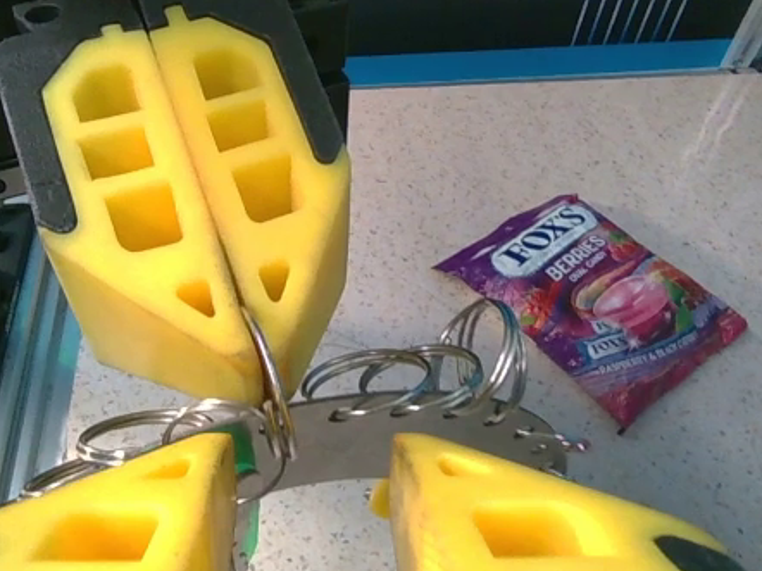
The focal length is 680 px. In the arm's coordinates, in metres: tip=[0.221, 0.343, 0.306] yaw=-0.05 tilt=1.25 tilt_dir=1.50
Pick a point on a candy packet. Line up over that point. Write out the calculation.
Candy packet: pixel (616, 314)
Where the gripper would land: below the image
Offset right in the image ≈ 0.212 m
Offset up in the image ≈ 0.226 m
Image right, in the arm's axes = (cos(yaw), sin(yaw)) = (cos(-0.05), sin(-0.05)) = (0.999, -0.050)
Image up, in the arm's axes = (-sin(yaw), cos(yaw)) = (0.050, 0.999)
Move = offset right × image right + offset up × image up = 0.212 × (0.999, -0.050) + 0.226 × (0.050, 0.999) = (0.223, 0.215) m
New position = tip + move = (0.221, 0.343) + (0.223, 0.215) = (0.444, 0.558) m
Distance to move = √(0.223² + 0.215²) = 0.310 m
Lined up before moving (within 0.02 m)? 0.310 ≥ 0.02, so no
